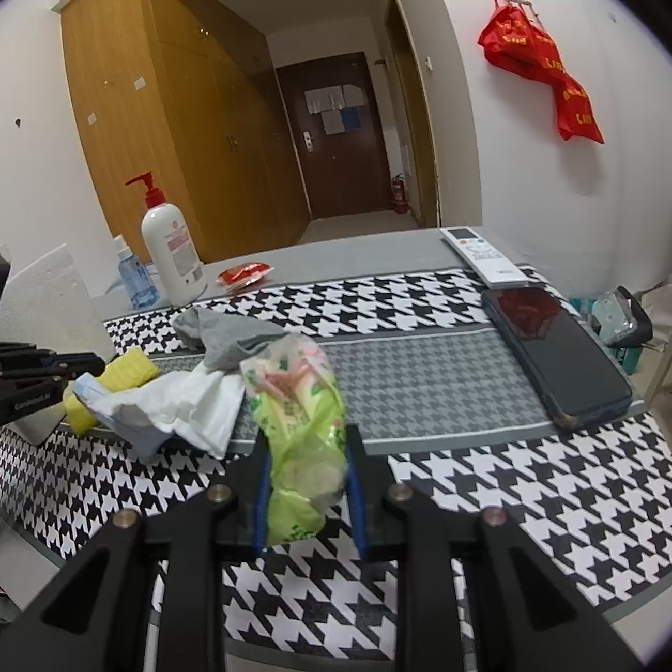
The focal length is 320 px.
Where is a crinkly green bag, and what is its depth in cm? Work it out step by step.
Position in the image: (297, 407)
Edge pixels: (268, 441), (344, 430)
Span in the image = √((344 - 268)² + (441 - 430)²) = 77 px
Actual span ≈ 2.8 cm
Distance = focal length · actual span / span in the image = 320 · 2.8 / 77 = 11.6 cm
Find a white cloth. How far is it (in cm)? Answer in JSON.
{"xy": [197, 405], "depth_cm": 18.0}
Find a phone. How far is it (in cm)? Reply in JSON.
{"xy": [533, 318], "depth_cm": 21.9}
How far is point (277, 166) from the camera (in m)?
2.580
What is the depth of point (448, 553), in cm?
5.3
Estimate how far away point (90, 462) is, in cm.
21.4
